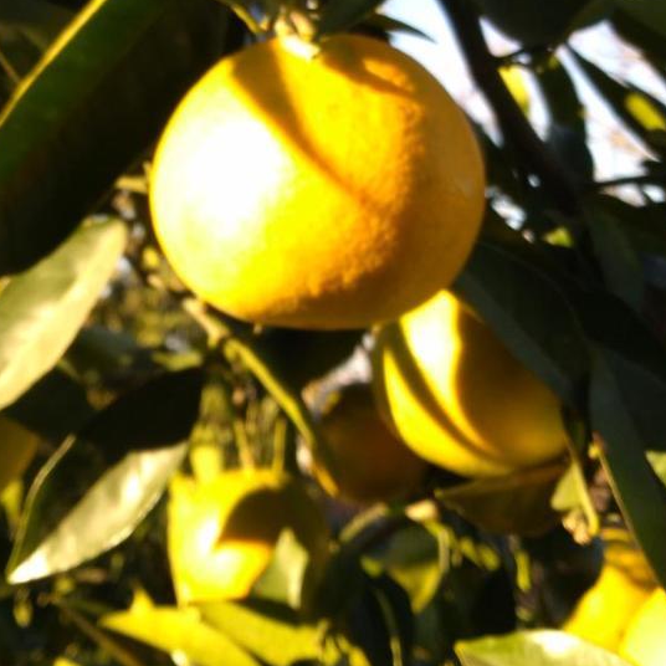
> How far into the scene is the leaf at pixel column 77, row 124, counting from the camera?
36.9 cm.
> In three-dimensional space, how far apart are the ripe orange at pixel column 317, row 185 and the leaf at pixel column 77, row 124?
6.7 cm.
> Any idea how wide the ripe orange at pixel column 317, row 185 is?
7.2 cm.
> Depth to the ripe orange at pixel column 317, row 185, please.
33.2 cm.
